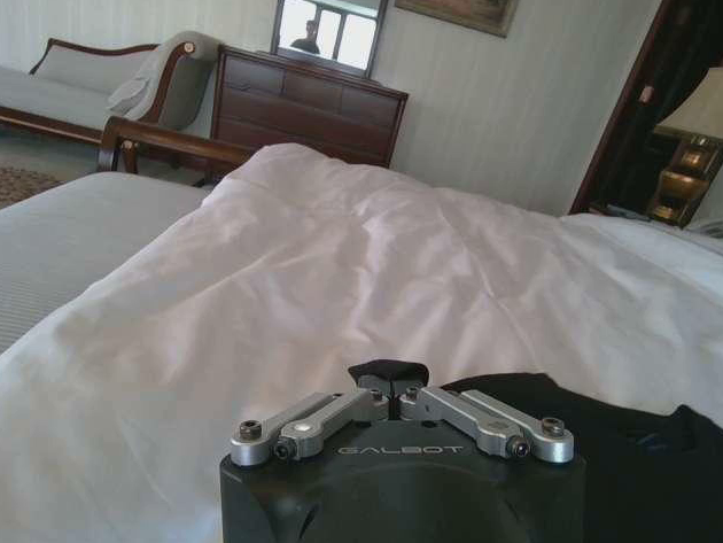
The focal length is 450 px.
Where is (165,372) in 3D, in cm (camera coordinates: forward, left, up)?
(32.9, 14.3, -7.4)

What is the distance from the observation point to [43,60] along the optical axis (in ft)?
9.694

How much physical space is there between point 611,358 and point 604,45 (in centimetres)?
337.5

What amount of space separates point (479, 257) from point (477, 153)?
2815 mm

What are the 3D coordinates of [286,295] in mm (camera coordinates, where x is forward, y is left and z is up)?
(517, 86, -28)

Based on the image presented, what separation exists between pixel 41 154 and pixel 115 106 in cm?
59.5

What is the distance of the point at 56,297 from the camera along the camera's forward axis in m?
0.705

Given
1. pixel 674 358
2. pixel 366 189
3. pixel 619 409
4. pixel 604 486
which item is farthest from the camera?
pixel 366 189

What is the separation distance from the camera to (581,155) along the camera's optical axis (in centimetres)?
344.3

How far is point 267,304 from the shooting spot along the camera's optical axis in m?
0.487

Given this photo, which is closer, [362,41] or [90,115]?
[90,115]

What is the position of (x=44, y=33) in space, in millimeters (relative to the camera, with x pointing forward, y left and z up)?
(2988, 2090, 1565)

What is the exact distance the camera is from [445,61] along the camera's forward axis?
3.165 metres

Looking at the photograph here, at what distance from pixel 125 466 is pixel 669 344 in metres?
0.728

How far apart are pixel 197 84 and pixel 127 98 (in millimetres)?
440

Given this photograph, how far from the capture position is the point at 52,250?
2.720ft

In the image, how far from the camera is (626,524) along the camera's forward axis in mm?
325

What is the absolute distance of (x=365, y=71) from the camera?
10.257 feet

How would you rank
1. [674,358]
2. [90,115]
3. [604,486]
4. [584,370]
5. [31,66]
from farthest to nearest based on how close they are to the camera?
[31,66], [90,115], [674,358], [584,370], [604,486]

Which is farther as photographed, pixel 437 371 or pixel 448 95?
pixel 448 95

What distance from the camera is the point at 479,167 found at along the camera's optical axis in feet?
11.333

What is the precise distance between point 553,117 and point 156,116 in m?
2.697

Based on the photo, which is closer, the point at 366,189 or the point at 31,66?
the point at 366,189
